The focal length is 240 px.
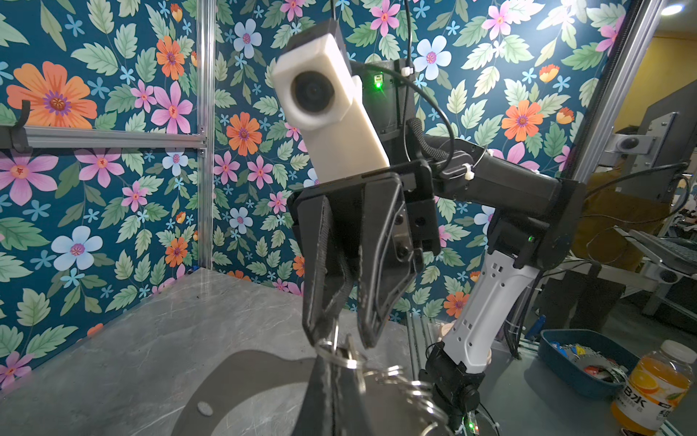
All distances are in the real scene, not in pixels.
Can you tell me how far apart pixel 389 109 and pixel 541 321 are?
0.85 metres

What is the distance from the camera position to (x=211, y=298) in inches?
27.60

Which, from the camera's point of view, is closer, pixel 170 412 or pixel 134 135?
pixel 170 412

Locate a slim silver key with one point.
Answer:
(349,346)

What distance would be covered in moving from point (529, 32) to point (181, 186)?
3.196ft

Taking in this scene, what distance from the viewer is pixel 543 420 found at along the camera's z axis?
0.52 m

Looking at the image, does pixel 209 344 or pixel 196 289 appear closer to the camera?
pixel 209 344

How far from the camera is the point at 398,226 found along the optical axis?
0.14m

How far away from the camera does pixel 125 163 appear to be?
1.846 feet

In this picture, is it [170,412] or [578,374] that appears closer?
[170,412]

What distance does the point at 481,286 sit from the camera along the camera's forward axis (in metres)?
0.42

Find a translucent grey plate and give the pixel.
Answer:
(242, 376)

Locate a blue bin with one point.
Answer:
[578,362]

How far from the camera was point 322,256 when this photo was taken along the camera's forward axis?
0.13 metres

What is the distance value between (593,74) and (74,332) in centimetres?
126.5

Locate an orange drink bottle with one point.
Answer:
[648, 389]

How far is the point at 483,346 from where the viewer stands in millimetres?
419

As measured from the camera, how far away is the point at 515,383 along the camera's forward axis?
1.942ft

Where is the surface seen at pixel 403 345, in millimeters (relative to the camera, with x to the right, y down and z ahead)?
(185, 315, 653)

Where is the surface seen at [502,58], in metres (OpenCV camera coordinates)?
(0.399, -0.359, 0.575)

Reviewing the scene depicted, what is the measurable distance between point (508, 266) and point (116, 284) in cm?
84.1
